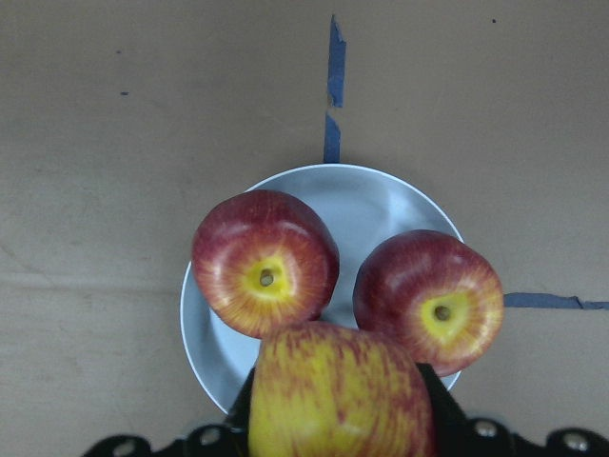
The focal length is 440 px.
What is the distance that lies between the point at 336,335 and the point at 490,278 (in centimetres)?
11.8

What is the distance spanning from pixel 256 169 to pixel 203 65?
6.9 centimetres

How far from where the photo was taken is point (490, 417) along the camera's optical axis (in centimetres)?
30.5

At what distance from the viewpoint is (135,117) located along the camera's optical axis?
10.45 inches

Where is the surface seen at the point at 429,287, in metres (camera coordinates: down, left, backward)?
(0.028, -0.061, -0.217)

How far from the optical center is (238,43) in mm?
261

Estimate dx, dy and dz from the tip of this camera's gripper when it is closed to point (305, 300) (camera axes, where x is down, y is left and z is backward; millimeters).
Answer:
(-24, 12, -54)

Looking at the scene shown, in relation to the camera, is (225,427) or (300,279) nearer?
(225,427)

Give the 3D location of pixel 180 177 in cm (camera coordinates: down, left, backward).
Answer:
(-3.2, 7.7, -27.1)

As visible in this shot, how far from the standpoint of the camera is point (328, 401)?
0.114m

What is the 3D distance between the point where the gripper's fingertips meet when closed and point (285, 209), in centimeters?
9.1

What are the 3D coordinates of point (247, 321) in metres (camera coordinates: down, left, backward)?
(0.044, 0.028, -0.213)

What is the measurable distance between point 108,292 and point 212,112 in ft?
0.431

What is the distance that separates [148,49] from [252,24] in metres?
0.063

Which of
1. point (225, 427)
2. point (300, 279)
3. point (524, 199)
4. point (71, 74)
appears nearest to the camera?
point (225, 427)

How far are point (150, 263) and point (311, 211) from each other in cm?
11.7

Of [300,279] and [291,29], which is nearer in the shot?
[300,279]

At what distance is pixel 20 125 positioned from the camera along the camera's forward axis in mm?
264

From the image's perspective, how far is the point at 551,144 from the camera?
277mm

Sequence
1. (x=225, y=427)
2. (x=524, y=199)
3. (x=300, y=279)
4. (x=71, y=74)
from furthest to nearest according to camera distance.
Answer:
1. (x=524, y=199)
2. (x=71, y=74)
3. (x=300, y=279)
4. (x=225, y=427)

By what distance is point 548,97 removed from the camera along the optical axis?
0.894ft

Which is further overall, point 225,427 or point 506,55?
point 506,55

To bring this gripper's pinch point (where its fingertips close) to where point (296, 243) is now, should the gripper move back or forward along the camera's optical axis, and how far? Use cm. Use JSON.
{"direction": "forward", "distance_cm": 5.0}

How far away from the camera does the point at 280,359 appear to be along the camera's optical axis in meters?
0.129

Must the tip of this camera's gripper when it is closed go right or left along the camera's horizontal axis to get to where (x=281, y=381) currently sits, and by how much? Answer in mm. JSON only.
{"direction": "left", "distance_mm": 19}

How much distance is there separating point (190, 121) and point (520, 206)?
0.700ft

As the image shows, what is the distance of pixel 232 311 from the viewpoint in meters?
0.212
